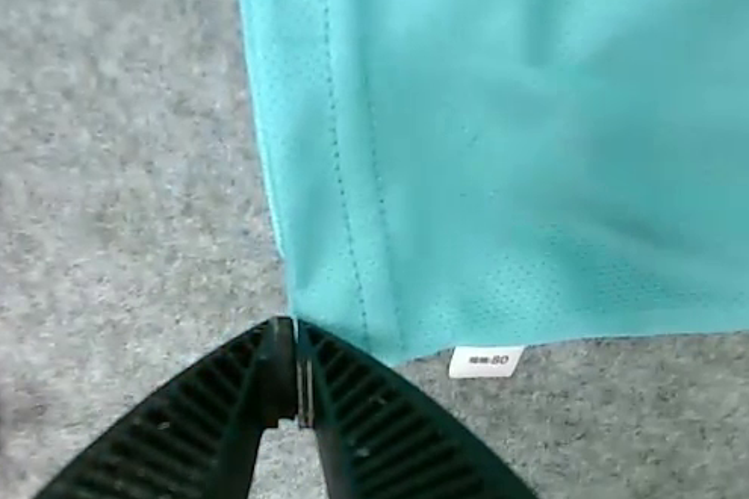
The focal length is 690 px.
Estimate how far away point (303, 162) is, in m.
0.130
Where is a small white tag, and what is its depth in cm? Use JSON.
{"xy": [471, 362], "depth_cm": 15.8}
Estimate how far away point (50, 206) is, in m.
0.141
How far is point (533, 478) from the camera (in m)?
0.173
